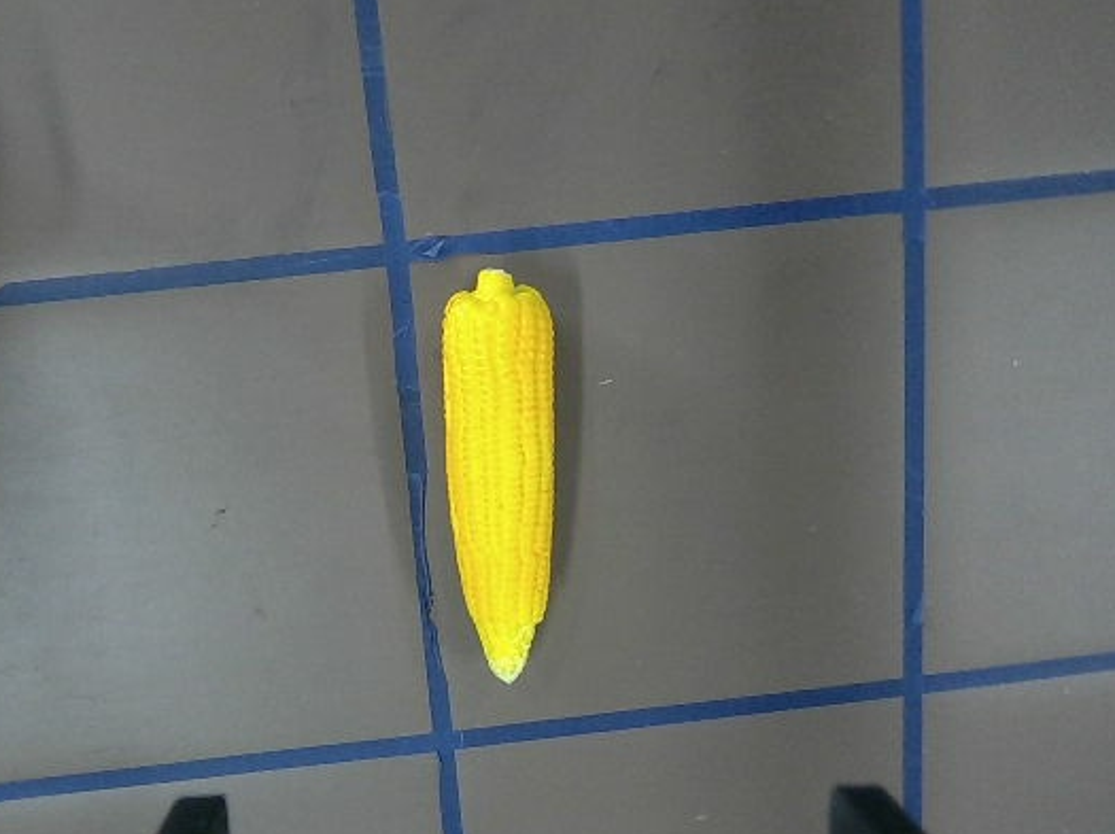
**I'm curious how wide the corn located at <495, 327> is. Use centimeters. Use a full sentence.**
Edge to edge, the corn located at <495, 327> spans 4.6 cm.

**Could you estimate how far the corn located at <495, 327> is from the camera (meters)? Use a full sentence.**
Relative to the camera, the corn located at <495, 327> sits at a depth of 0.406 m.

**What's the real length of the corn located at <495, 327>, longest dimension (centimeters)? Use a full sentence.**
The span of the corn located at <495, 327> along its longest direction is 18.5 cm.

